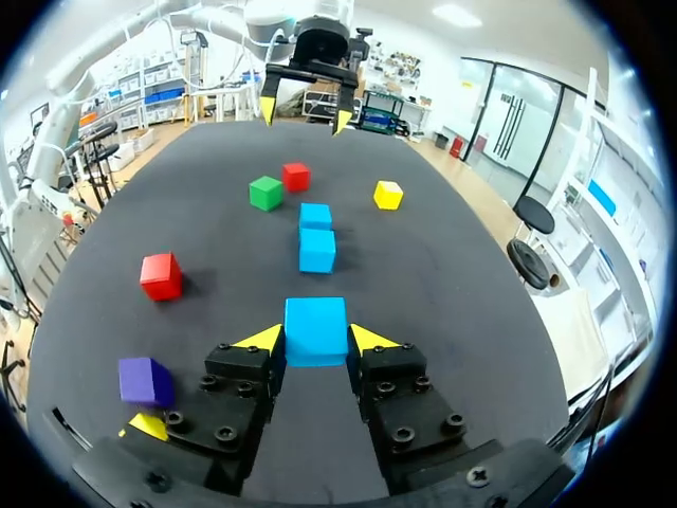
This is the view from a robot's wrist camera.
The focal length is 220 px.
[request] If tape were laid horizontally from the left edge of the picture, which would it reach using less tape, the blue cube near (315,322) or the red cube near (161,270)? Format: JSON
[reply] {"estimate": "the red cube"}
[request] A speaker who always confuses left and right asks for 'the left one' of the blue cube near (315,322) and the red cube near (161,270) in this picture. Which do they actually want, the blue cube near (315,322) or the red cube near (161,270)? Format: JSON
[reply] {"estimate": "the blue cube"}
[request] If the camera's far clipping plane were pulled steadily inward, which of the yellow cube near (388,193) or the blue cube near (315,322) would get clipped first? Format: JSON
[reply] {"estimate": "the yellow cube"}
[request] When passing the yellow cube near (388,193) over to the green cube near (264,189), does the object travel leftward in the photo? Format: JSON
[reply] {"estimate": "yes"}
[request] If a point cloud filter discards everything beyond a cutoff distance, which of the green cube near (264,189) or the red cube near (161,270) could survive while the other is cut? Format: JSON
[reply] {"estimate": "the red cube"}
